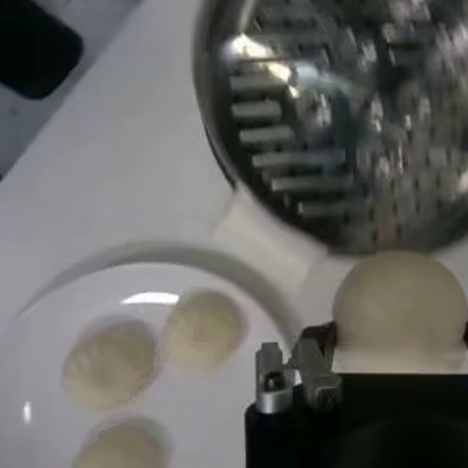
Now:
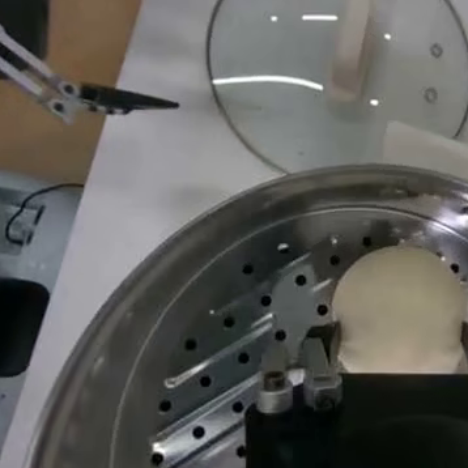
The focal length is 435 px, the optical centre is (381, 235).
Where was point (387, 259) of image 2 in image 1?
moved
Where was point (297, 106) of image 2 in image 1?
out of view
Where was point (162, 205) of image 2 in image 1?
out of view
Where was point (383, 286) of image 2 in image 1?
moved
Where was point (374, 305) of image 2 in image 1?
moved
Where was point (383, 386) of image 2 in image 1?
on the gripper
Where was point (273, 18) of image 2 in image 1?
out of view
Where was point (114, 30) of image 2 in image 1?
out of view
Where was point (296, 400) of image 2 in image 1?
on the gripper
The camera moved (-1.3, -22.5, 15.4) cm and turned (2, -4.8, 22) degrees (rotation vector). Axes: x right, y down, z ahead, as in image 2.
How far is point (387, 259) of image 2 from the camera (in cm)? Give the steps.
Same point in image 1: it moved, so can't triangulate
Estimated depth ≈ 23.4 cm
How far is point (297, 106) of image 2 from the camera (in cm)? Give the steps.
Same point in image 1: out of view, so can't triangulate
Estimated depth ≈ 43.4 cm
